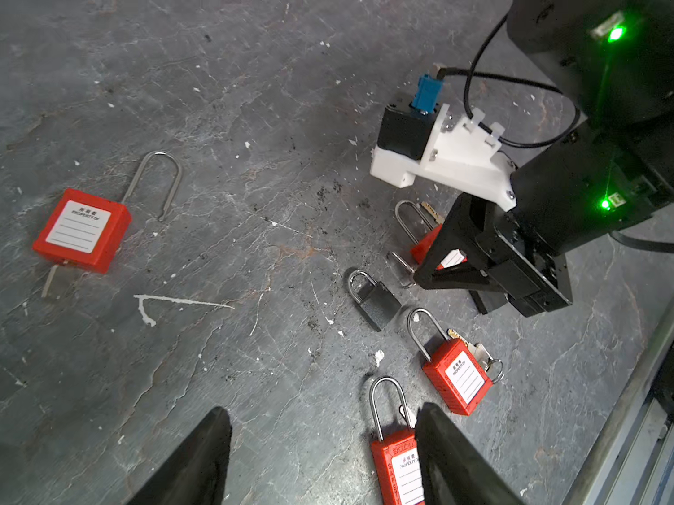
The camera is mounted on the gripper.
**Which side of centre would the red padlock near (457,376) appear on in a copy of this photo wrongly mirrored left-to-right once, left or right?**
left

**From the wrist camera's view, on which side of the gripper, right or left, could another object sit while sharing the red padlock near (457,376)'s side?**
right

